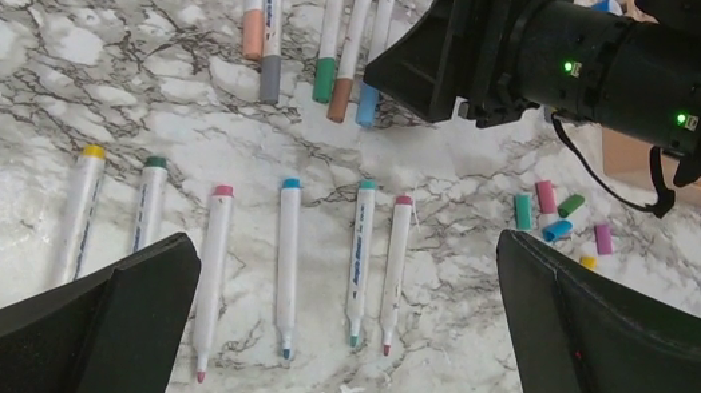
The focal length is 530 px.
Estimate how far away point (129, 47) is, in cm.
30.1
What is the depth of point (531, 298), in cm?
12.1
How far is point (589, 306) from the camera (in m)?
0.09
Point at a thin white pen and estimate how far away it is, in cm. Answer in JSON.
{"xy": [213, 258], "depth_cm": 30.5}
